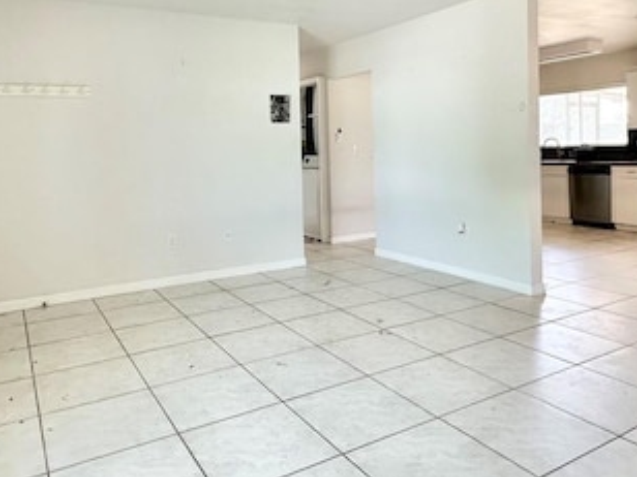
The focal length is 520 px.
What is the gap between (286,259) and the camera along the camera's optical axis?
17.7 ft

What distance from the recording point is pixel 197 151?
4.74 meters

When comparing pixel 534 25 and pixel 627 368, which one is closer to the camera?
pixel 627 368

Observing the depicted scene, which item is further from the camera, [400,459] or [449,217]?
[449,217]

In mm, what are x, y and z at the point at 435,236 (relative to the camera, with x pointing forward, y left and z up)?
(5171, -1128, 69)

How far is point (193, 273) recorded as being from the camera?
4923mm

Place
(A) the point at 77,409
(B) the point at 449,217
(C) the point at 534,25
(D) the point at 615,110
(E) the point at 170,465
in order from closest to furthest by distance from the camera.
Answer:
(E) the point at 170,465 < (A) the point at 77,409 < (C) the point at 534,25 < (B) the point at 449,217 < (D) the point at 615,110

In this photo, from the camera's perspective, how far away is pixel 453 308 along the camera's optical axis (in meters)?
4.06

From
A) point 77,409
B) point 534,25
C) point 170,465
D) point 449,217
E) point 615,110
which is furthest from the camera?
point 615,110

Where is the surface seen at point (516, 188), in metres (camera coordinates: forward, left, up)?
(4.29, -1.60, 0.44)

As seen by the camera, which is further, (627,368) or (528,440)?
(627,368)

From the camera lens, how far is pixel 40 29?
155 inches

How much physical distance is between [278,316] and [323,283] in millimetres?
972

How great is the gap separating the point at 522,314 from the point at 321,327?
146cm

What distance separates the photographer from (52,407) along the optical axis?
2652 mm

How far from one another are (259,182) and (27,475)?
338 centimetres

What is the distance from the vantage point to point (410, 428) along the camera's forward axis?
8.03 feet

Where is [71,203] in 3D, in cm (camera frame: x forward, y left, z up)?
(428, 207, 32)

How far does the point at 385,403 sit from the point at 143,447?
1.11 metres

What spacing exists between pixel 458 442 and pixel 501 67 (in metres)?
3.05

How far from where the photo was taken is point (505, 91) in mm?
4194

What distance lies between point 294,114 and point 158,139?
4.59ft

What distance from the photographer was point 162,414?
8.48 feet
